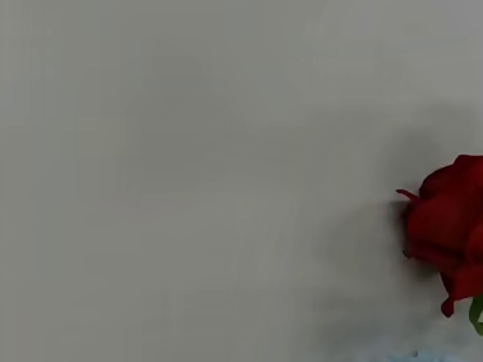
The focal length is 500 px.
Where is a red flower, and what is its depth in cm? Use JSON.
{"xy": [461, 220], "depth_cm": 23.1}
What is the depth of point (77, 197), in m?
0.250
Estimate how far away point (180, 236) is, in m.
0.261
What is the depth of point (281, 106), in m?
0.283
